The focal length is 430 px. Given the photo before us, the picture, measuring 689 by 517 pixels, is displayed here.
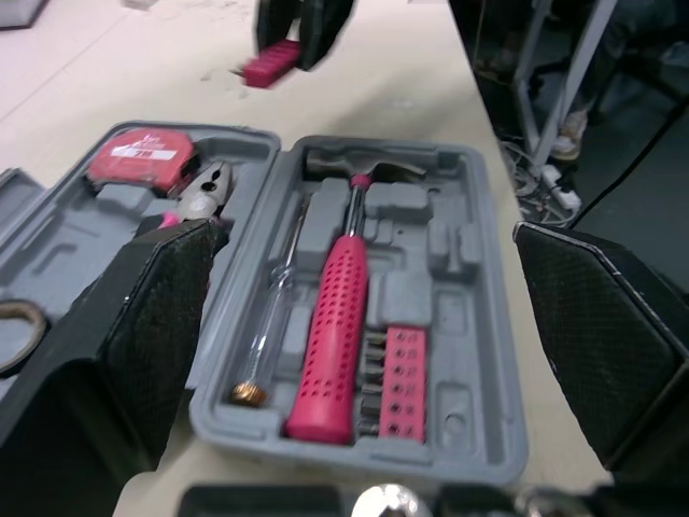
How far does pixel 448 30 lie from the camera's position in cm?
49.7

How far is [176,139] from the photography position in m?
0.276

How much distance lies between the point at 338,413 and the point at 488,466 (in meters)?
0.053

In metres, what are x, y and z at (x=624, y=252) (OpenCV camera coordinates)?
(0.047, -0.001, 0.071)

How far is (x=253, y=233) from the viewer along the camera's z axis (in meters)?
0.219

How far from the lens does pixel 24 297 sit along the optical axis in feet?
0.656

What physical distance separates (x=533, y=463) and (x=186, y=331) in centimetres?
13.2

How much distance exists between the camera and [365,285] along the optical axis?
0.203 m

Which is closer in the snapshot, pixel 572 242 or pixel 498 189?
pixel 572 242

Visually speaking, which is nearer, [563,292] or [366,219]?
[563,292]

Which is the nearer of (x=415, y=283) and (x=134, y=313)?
(x=134, y=313)

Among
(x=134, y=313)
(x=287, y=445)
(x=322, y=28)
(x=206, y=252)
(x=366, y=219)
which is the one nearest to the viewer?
(x=134, y=313)

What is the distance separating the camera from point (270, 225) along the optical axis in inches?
8.75

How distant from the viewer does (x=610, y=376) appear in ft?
0.217

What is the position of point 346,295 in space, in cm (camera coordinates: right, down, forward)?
(0.0, 1.7, 19.1)

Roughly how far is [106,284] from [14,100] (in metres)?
0.476

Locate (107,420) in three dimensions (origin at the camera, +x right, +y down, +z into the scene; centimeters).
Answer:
(-3.4, 2.3, 6.0)

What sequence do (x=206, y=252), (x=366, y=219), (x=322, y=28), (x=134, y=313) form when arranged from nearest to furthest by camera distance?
(x=134, y=313) < (x=206, y=252) < (x=322, y=28) < (x=366, y=219)

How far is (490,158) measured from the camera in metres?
0.297

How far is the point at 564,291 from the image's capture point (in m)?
0.080

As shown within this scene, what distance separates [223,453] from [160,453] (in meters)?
0.095

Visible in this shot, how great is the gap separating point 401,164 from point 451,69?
0.686 feet

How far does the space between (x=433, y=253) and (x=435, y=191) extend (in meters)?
0.059
